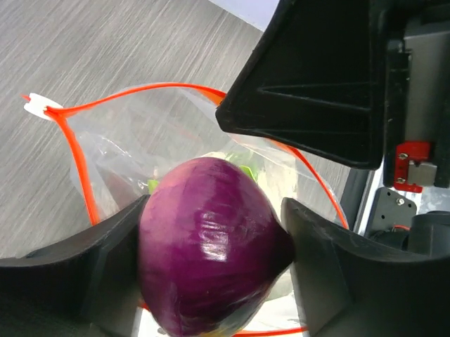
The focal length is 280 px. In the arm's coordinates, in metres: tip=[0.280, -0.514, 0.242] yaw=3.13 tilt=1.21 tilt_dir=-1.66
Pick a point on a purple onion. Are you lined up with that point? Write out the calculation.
Purple onion: at (207, 242)
Spot straight below the gripper: (219, 203)
Offset right in the image ≈ -0.014 m
Offset up in the image ≈ -0.023 m
Image right, in the arm's axes = (cos(yaw), sin(yaw)) = (cos(3.13), sin(3.13)) = (-1.000, 0.012)
Image up, in the arm's axes = (-sin(yaw), cos(yaw)) = (-0.012, -1.000)
Move = offset right × image right + offset up × image up = -0.014 × (-1.000, 0.012) + (-0.023) × (-0.012, -1.000) = (0.014, 0.023) m
Target = tip + move = (0.280, -0.514) + (0.014, 0.023) = (0.294, -0.491) m
Distance to move = √(0.014² + 0.023²) = 0.027 m
Lined up (within 0.02 m)? 0.027 ≥ 0.02, so no
